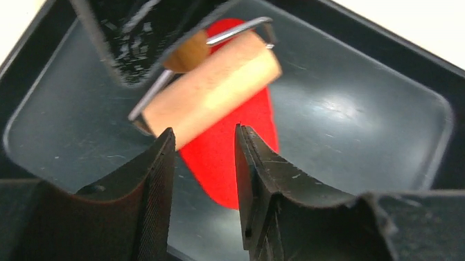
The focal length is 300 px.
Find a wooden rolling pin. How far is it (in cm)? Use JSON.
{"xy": [238, 70], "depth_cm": 19.8}
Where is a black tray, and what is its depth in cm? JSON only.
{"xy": [384, 112], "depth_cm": 24.4}
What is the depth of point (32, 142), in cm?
23.0
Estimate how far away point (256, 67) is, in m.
0.20
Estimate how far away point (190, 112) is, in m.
0.19
